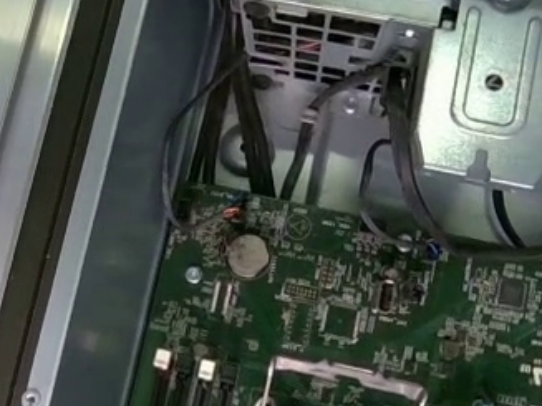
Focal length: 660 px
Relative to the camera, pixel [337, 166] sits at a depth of 32.0 cm.
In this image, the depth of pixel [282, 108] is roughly 32.4 cm.
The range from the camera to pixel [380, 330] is 30.7 cm.
